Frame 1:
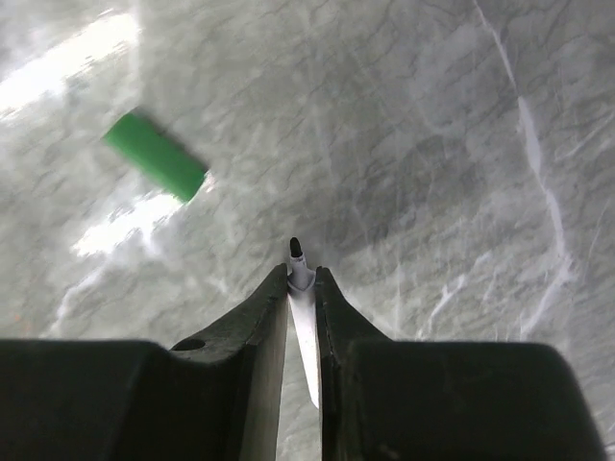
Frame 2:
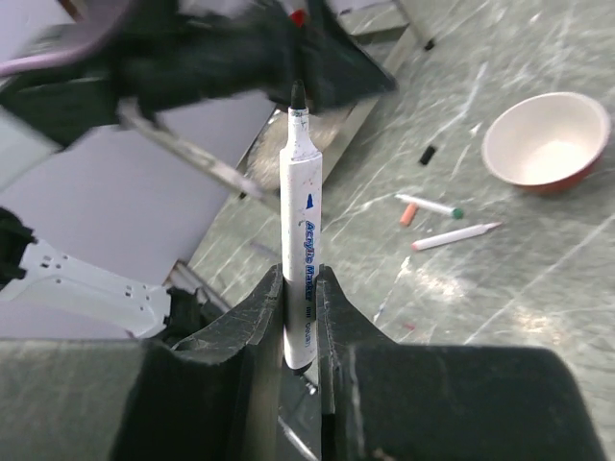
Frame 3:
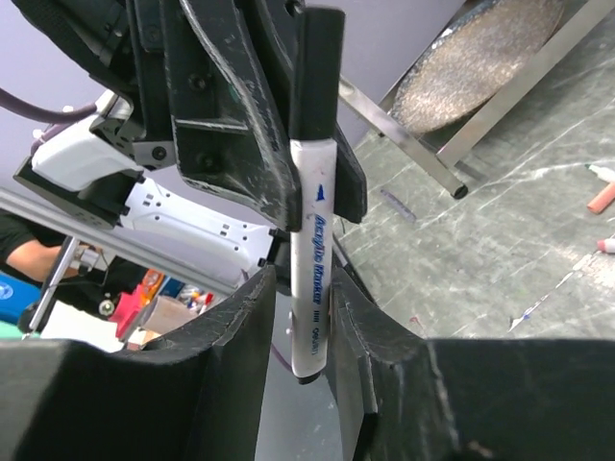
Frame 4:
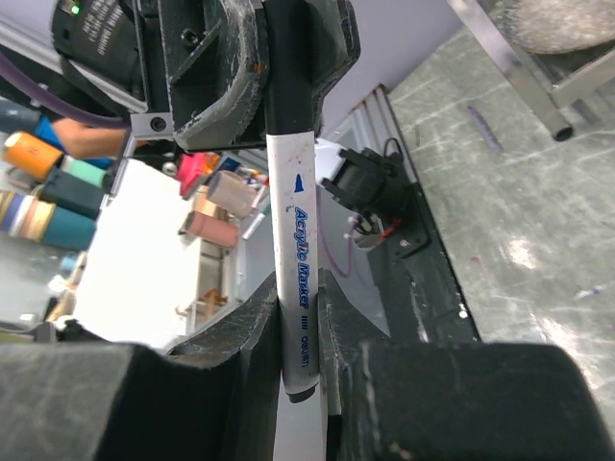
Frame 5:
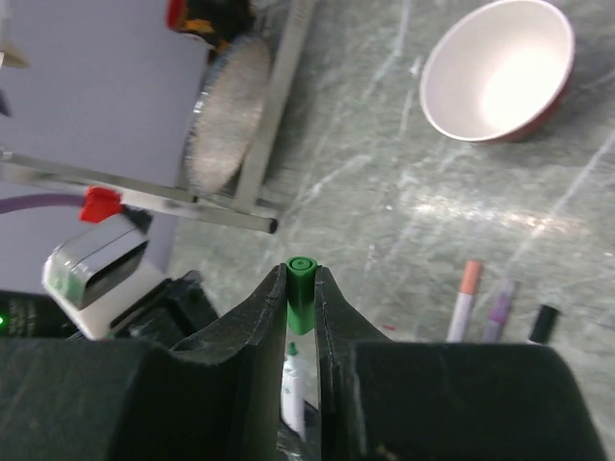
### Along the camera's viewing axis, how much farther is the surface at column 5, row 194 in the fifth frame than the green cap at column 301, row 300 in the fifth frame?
48.3 cm

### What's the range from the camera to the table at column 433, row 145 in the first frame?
13.2 cm

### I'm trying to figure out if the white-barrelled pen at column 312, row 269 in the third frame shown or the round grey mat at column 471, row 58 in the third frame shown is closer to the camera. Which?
the white-barrelled pen

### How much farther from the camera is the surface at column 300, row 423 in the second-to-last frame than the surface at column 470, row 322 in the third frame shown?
21.1 cm

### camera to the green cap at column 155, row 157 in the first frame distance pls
11.5 cm

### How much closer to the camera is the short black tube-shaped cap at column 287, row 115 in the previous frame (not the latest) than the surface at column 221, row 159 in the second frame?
77.2 cm

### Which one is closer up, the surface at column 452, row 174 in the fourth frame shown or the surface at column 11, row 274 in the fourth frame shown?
the surface at column 452, row 174 in the fourth frame shown

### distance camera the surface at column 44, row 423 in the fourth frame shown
3.0 cm

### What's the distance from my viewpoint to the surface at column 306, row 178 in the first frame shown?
13.4 cm

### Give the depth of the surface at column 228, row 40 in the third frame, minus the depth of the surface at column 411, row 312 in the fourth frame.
-41.2 cm

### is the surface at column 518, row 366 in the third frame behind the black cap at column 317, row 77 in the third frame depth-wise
nope

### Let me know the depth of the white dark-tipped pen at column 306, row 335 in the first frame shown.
16.3 cm

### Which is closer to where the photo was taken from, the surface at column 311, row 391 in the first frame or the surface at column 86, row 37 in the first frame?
the surface at column 86, row 37 in the first frame

